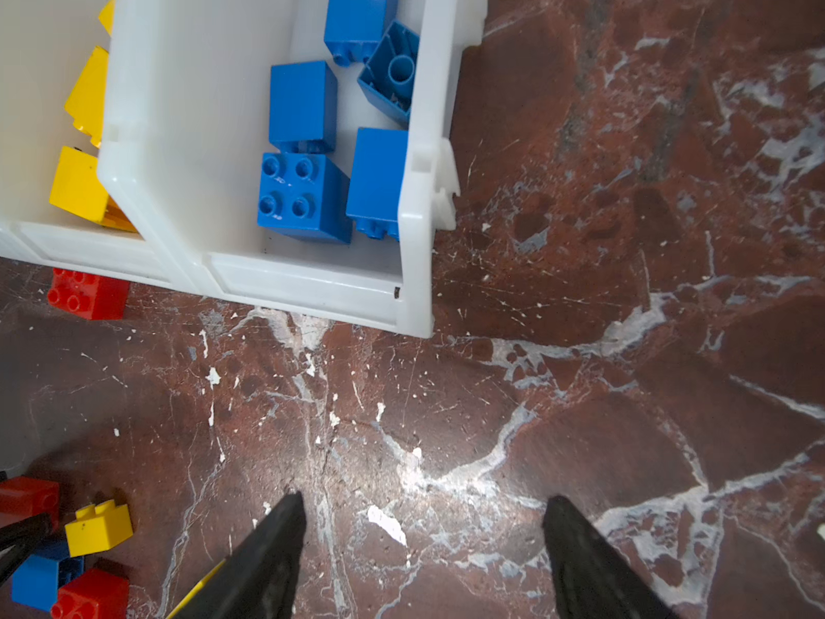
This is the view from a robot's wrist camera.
**To slide the red lego at pixel (87, 295) toward the blue brick at pixel (303, 84), which way do I push it, right or left, from the camera's view?**
Right.

**If the arm reached for the image centre instead of the yellow brick at pixel (100, 527), which way would it need to shift to reach the yellow brick at pixel (100, 527), right or left?**
Left.

**From the camera, which is not to the right of the other, the blue brick at pixel (303, 84) or the red lego at pixel (87, 295)?**
The red lego.

**If I rotate the picture 90 degrees clockwise, is the gripper above or below the yellow brick at pixel (100, 527)?**
Below.

